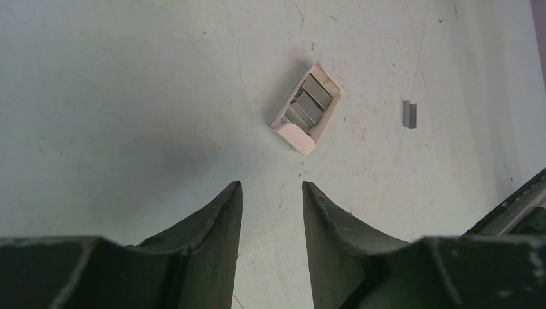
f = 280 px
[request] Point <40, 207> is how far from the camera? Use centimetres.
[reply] About 12.0 cm.
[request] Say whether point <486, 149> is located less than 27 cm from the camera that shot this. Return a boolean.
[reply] False
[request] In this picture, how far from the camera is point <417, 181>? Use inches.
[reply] About 10.9 in.
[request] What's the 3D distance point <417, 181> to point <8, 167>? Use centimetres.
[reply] About 30.3 cm.
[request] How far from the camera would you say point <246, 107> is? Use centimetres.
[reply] About 17.9 cm.
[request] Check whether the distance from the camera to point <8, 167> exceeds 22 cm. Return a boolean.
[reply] False
